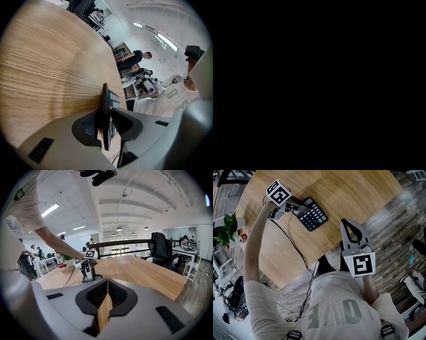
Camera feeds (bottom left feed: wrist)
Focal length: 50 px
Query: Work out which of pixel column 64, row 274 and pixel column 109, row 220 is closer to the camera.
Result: pixel column 64, row 274
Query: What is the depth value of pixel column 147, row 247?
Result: 5.35 m
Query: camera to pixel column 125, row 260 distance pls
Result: 0.62 m
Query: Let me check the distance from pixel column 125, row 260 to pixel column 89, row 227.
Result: 5.71 m
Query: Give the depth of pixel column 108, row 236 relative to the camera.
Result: 7.47 m
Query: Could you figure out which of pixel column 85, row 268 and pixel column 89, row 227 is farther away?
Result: pixel column 89, row 227
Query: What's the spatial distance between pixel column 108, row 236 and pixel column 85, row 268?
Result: 7.77 m
